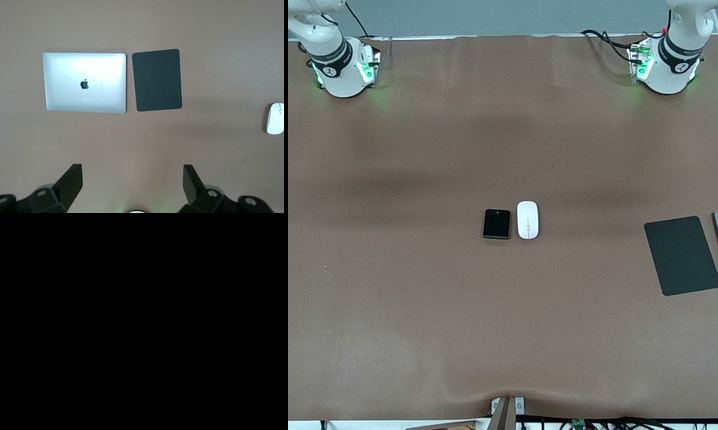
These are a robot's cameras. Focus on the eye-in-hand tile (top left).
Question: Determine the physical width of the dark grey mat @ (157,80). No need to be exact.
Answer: roughly 163mm

